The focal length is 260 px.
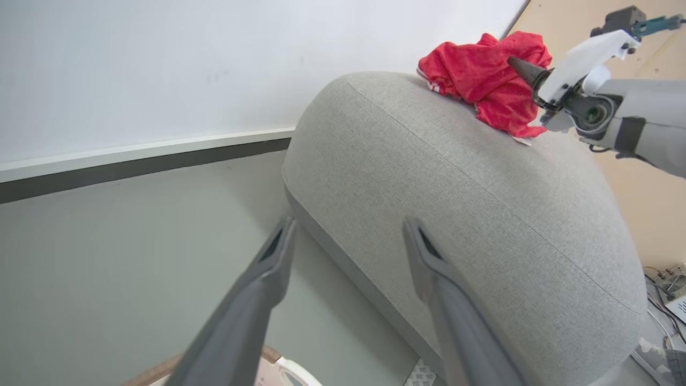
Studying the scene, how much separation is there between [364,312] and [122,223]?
18.05 inches

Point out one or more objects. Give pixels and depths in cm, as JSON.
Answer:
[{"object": "seat", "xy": [455, 176], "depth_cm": 32.3}, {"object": "white wall", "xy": [134, 70], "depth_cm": 39.2}]

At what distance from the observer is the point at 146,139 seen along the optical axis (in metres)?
0.478

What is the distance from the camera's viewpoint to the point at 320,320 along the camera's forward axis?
0.460 meters

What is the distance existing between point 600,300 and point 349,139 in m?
0.352

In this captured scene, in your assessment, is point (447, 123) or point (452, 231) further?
point (447, 123)

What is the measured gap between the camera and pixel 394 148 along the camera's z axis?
35.0cm

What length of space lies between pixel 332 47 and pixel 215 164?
15.79 inches

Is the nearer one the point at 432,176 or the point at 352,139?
the point at 432,176

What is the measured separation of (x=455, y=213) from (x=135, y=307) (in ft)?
1.492

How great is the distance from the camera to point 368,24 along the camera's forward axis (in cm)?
66.1

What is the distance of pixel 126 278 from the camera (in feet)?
1.247

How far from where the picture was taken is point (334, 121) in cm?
39.3

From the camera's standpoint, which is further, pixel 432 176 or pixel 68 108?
pixel 68 108

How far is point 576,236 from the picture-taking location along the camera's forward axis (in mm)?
292

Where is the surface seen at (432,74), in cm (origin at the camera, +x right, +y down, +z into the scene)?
(13.9, -20.3, 40.7)

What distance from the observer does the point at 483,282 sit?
1.009ft

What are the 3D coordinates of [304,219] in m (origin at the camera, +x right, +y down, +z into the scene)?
(-0.076, 0.029, 0.505)
